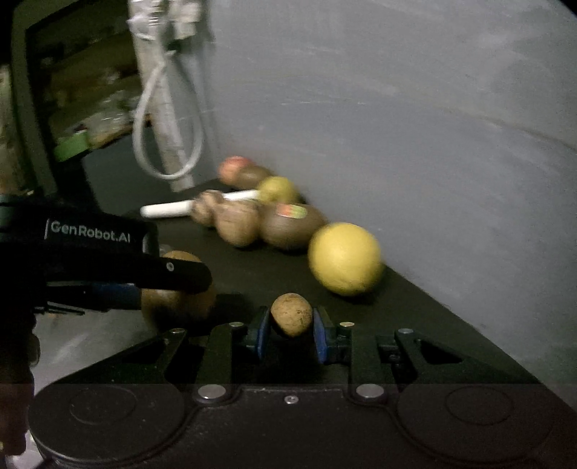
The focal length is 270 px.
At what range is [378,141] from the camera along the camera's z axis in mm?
198

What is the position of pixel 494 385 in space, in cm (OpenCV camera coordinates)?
(5.0, 3.4, 4.7)

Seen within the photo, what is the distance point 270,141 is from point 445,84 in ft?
0.949

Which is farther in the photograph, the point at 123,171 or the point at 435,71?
the point at 123,171

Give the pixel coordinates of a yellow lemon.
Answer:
(344, 258)

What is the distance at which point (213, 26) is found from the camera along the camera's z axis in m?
0.379

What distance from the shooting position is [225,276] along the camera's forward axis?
264 millimetres

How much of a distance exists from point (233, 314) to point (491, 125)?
0.759 feet

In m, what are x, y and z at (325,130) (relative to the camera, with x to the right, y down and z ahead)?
(0.032, -0.119, 0.253)

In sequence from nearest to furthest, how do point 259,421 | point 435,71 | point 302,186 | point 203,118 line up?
point 259,421
point 435,71
point 302,186
point 203,118

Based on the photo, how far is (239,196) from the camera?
373 millimetres

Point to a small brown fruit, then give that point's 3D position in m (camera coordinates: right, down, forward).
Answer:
(291, 314), at (-0.001, 0.034, 0.139)

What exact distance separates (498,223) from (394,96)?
0.112 meters

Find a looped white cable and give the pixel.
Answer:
[166, 119]

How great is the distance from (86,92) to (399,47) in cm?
212.1

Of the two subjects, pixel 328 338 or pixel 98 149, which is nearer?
pixel 328 338

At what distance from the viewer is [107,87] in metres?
1.309

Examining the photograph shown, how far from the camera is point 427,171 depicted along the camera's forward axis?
0.551ft

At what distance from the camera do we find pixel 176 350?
0.074 metres

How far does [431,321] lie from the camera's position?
0.180m
